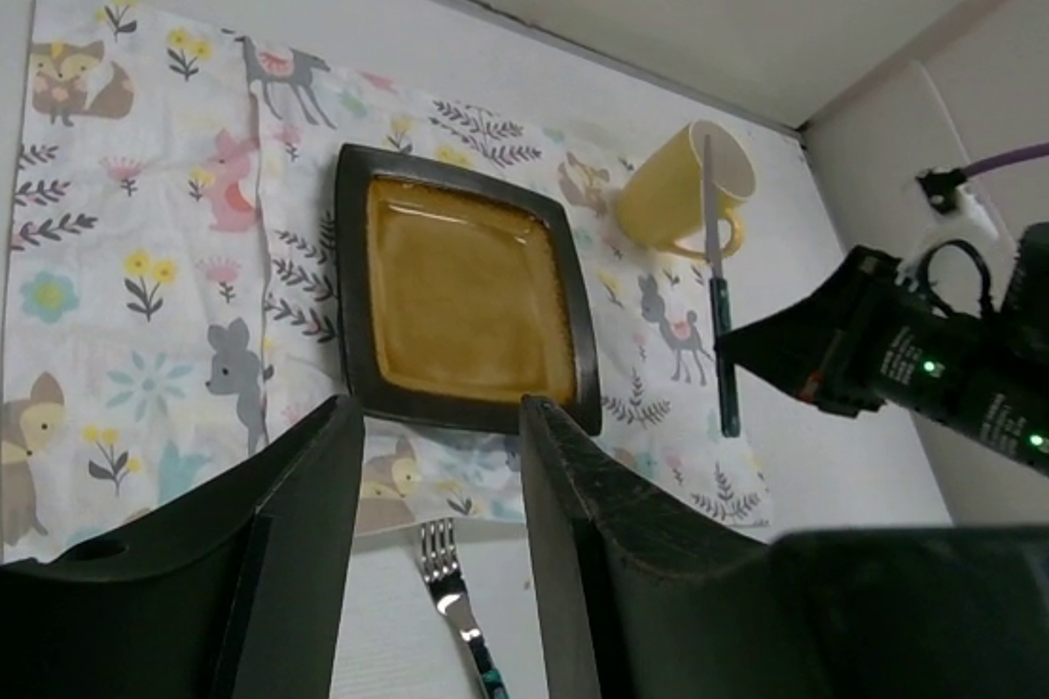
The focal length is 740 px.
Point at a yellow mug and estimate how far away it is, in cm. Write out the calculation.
Location: (659, 203)
Endpoints: (672, 253), (702, 122)
Apparent size = √((702 − 672)² + (253 − 122)²) = 134 px
Real size ≈ 11.4 cm
Distance = focal length × real size ÷ apparent size = 740 × 11.4 ÷ 134 = 63.0 cm
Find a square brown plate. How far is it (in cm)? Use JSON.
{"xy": [462, 292], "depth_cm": 51.6}
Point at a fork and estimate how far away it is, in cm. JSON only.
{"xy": [442, 563], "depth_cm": 42.8}
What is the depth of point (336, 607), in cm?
12.2
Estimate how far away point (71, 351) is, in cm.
36.4
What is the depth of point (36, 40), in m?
0.422
